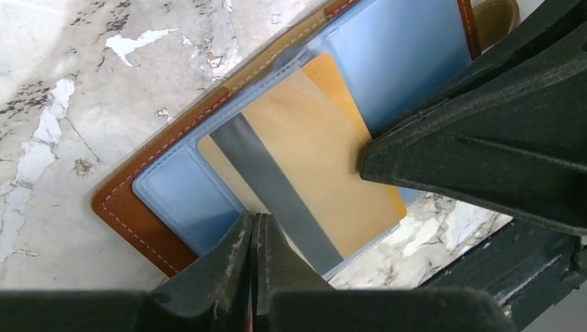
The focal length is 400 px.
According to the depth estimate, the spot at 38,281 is 4.9 inches from the camera.
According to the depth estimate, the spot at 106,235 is 5.1 inches from the camera.
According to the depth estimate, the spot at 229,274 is 3.4 inches from the camera.
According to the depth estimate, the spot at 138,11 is 4.5 inches from the camera.
